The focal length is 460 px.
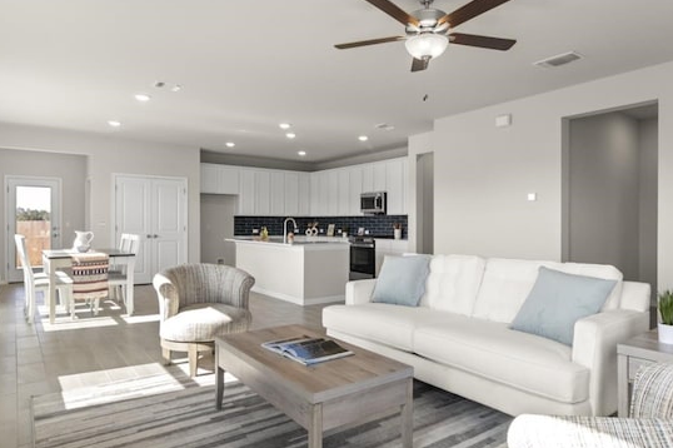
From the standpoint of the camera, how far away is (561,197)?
15.8 ft

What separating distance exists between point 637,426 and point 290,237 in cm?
626

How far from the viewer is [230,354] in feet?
8.86

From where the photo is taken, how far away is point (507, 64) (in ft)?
13.2

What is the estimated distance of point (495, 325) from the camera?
3106 mm

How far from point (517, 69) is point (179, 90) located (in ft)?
11.3

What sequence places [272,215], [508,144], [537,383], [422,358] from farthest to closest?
1. [272,215]
2. [508,144]
3. [422,358]
4. [537,383]

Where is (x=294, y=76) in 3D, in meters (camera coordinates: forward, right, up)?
(4.41, -0.40, 1.43)

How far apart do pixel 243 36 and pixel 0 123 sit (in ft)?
17.7

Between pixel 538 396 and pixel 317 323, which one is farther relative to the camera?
pixel 317 323

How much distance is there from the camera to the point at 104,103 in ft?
18.0

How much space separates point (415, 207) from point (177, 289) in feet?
14.6

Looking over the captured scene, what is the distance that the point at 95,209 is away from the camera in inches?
301

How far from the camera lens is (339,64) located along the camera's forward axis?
405 centimetres

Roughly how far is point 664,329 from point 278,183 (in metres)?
8.44

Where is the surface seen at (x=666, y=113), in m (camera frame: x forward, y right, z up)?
(4.02, 2.95, 0.99)

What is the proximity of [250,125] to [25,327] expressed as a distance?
145 inches

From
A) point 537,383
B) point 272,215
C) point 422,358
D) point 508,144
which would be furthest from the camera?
point 272,215

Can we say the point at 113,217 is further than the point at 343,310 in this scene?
Yes

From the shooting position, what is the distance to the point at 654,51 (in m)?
3.70

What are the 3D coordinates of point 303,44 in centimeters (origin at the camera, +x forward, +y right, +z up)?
(358, -26, 142)

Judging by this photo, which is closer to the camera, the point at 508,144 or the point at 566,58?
the point at 566,58

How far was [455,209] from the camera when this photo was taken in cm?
601
